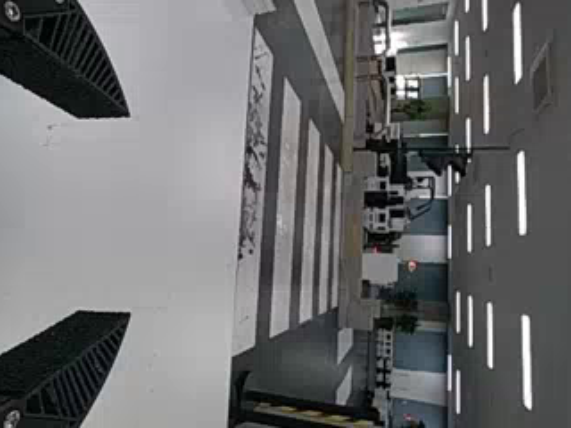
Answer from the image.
Relative to the camera, the spot at pixel (479, 184) sits at a depth of 918 cm.
Straight-line distance, the spot at pixel (530, 24) to the spot at pixel (188, 332): 691 cm.
The spot at pixel (530, 24) has a depth from the camera of 565 cm.
In this image, the depth of the spot at pixel (425, 223) is roughly 1370 cm.
Of the spot at pixel (24, 216) and the spot at pixel (181, 300), the one with the larger depth is the spot at pixel (181, 300).
